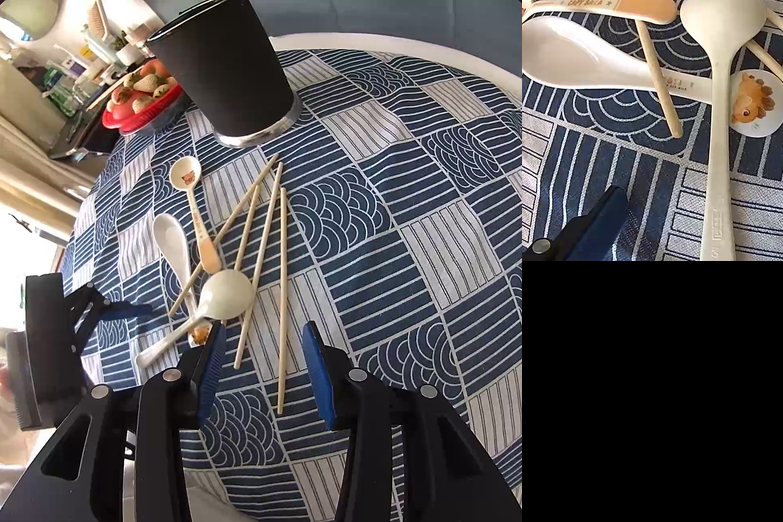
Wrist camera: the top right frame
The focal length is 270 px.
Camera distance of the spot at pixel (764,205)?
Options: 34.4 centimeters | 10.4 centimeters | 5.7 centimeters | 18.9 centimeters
10.4 centimeters
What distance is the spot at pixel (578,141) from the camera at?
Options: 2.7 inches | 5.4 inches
5.4 inches
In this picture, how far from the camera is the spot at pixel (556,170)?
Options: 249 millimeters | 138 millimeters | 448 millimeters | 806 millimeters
138 millimeters
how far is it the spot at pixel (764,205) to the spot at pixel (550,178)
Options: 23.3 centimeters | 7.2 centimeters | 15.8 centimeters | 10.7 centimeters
10.7 centimeters
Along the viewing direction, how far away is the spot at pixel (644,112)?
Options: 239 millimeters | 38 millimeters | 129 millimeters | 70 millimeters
129 millimeters
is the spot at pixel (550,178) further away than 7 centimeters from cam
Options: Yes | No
Yes
